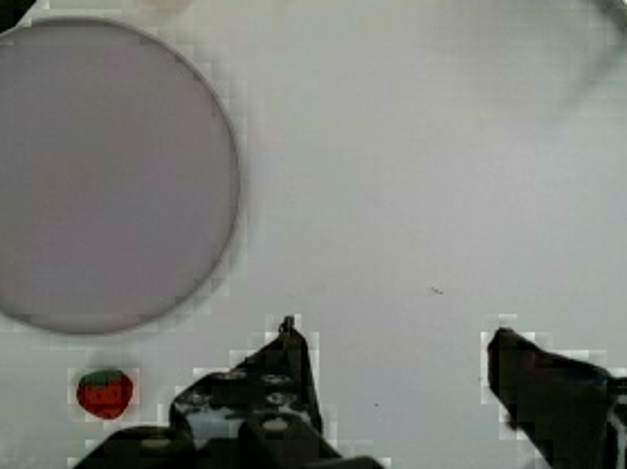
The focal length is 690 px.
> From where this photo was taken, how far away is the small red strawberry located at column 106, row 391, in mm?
494 mm
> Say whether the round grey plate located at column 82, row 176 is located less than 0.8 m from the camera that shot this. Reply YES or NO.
YES
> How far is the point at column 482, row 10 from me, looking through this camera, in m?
0.526 m
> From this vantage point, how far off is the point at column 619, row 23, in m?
0.550 m
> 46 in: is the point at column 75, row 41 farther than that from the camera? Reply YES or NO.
NO
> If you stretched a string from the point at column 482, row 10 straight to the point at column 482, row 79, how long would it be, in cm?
5.1 cm
